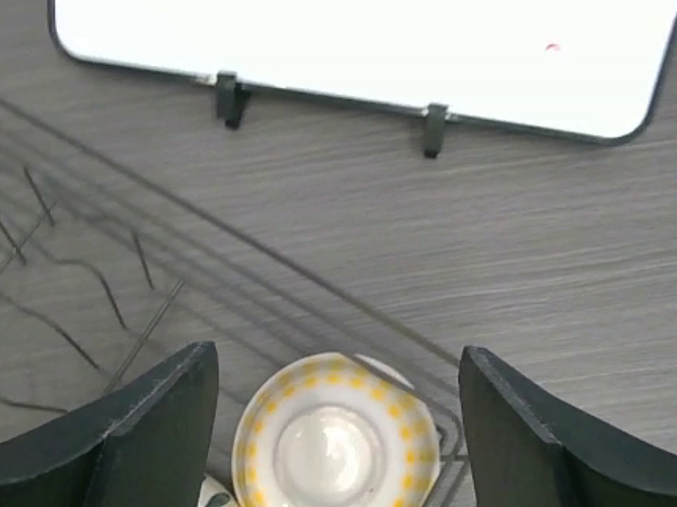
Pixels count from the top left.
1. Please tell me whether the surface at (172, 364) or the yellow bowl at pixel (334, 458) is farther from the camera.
The yellow bowl at pixel (334, 458)
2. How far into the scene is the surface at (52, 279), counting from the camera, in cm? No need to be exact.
42 cm
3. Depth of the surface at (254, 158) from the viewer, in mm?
447 mm
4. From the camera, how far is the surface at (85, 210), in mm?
439 mm
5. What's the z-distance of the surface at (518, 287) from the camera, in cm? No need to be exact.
41 cm
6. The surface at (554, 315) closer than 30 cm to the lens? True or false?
False
